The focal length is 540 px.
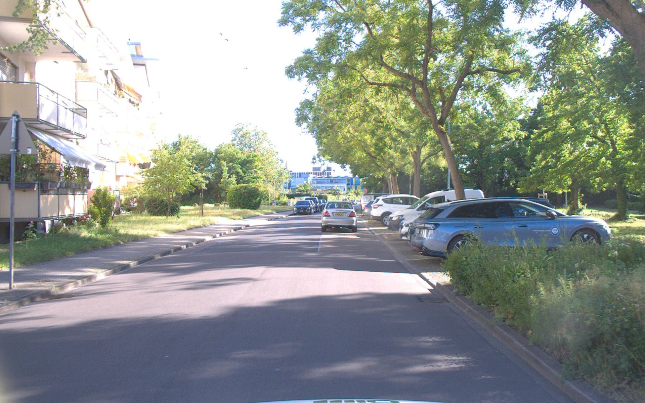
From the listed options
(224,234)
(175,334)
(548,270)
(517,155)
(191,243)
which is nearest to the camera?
(175,334)

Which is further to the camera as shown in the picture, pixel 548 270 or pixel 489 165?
pixel 489 165

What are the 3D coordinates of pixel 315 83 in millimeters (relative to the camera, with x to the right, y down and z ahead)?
(-536, -4739, 23465)

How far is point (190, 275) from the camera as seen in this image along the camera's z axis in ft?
38.6

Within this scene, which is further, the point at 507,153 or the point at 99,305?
the point at 507,153

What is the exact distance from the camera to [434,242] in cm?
1314

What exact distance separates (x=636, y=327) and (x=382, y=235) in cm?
1999

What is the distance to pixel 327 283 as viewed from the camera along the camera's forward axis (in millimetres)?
10557

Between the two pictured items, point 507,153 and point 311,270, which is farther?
point 507,153

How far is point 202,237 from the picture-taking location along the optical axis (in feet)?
78.5

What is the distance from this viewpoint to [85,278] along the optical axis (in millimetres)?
11443

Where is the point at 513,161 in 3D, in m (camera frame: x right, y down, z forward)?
(25.47, -4.85, 74.51)

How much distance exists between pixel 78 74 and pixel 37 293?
25276 millimetres

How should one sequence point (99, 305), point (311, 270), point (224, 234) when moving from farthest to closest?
point (224, 234), point (311, 270), point (99, 305)

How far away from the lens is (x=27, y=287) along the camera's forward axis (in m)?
10.4

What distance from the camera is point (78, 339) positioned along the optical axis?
6.34 m

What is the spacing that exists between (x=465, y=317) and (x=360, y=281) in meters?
3.39

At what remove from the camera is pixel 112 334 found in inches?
255

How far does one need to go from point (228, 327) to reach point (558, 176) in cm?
3121

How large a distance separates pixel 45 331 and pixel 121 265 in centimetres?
710

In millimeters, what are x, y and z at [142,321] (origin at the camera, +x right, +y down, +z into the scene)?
(-2463, 1560, 7218)

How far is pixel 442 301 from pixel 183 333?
14.8 ft

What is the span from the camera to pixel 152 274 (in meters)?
12.3
